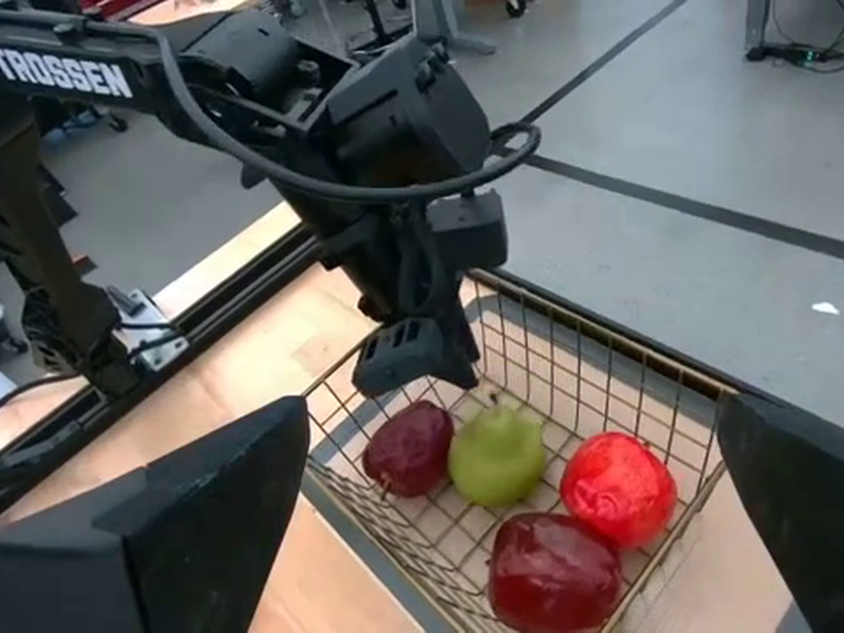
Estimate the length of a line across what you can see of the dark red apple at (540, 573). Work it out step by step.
Physical span ≈ 8.5 cm
Opposite edges: (489, 573), (619, 573)
Span in the image = 619 - 489 = 130 px
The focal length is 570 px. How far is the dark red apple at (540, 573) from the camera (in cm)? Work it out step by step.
Depth = focal length * physical span / span in the image = 570 * 8.5 / 130 = 37.3 cm
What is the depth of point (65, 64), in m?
0.318
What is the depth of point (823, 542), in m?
0.080
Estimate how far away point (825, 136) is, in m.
1.972
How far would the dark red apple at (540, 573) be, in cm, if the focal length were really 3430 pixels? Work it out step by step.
Depth = focal length * physical span / span in the image = 3430 * 8.5 / 130 = 224.3 cm
